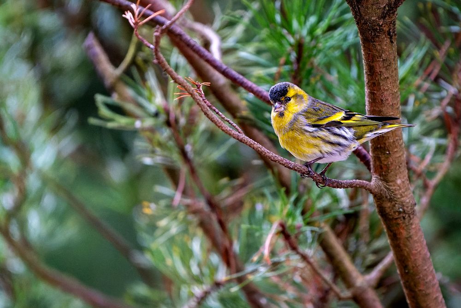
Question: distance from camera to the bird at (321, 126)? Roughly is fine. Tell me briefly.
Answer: About 619 millimetres from the camera.

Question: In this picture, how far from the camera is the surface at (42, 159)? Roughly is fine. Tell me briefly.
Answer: 784 millimetres.

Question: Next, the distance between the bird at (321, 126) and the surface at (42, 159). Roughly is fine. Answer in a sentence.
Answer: They're about 334 millimetres apart.

